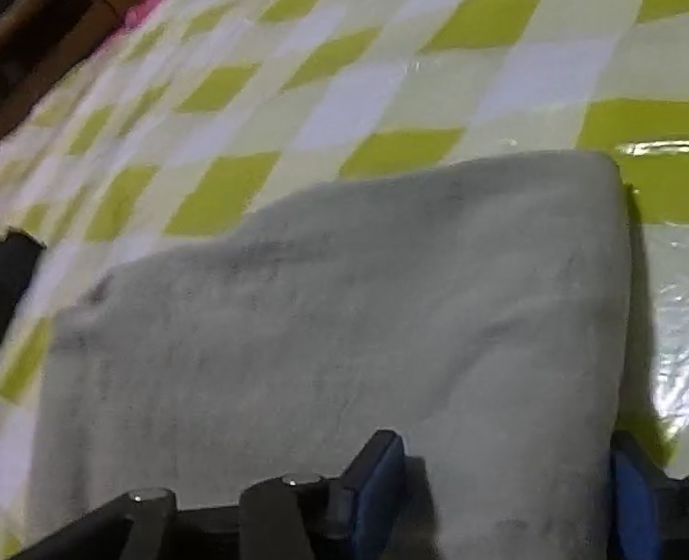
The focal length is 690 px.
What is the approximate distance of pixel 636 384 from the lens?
152 mm

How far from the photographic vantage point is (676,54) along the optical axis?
0.736 ft

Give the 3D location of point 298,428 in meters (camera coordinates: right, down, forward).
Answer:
(-0.011, 0.034, 0.163)

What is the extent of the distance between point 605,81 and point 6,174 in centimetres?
83.7

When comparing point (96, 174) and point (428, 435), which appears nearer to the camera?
point (428, 435)

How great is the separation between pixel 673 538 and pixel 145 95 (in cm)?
56.0

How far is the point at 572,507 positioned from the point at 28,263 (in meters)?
0.483

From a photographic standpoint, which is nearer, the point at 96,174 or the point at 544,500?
the point at 544,500

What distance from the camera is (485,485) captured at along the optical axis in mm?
119

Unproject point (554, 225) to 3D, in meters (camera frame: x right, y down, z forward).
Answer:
(0.049, -0.013, 0.160)

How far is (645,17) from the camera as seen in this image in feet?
0.824

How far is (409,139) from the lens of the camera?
0.289 m

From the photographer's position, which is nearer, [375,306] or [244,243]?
[375,306]

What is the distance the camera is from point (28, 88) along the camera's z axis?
1.395m

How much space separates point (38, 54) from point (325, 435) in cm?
163.4

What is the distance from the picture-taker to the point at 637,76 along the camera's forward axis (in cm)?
22.9

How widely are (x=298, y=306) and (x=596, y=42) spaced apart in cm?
16.7

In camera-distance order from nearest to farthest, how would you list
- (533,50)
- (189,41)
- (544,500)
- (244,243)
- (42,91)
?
(544,500), (244,243), (533,50), (189,41), (42,91)

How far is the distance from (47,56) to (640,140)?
154.3cm

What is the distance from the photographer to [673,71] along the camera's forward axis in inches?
8.60

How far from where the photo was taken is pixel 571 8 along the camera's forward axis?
288 mm

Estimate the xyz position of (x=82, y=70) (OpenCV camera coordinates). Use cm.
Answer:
(-42.5, -32.1, 102.3)

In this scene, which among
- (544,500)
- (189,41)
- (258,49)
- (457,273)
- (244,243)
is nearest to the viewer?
(544,500)
